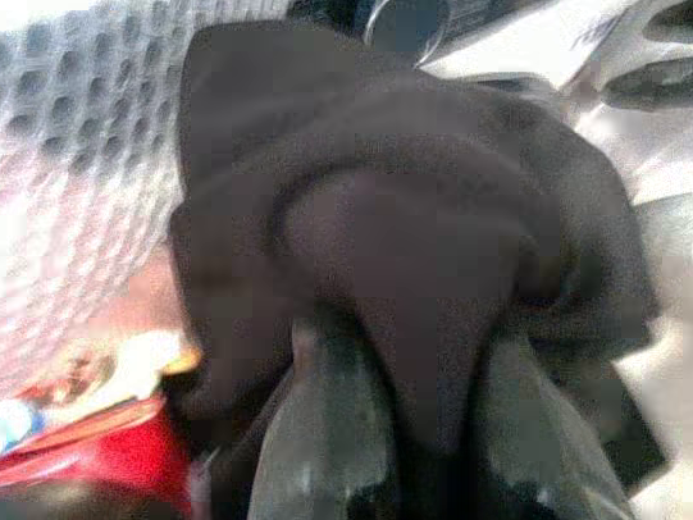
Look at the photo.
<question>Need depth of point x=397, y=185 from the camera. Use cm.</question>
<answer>7.5 cm.</answer>
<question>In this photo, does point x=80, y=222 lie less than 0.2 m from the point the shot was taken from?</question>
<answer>Yep.</answer>
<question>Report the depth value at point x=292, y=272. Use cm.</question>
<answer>8.1 cm.</answer>
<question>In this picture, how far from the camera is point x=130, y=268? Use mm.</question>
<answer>193 mm.</answer>
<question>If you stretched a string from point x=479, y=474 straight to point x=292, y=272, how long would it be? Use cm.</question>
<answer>3.9 cm.</answer>
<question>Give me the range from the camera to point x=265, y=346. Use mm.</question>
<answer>99 mm.</answer>
